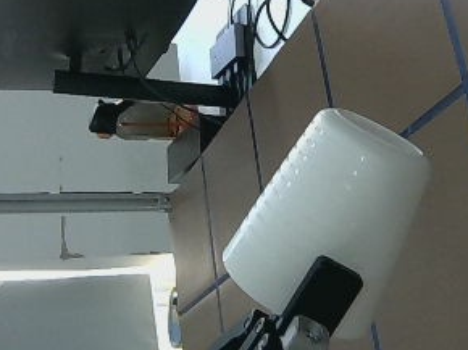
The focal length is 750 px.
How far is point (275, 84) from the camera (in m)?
1.059
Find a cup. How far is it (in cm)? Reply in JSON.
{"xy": [328, 208], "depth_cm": 31.6}
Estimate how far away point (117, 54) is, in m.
1.320
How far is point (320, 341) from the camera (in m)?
0.311
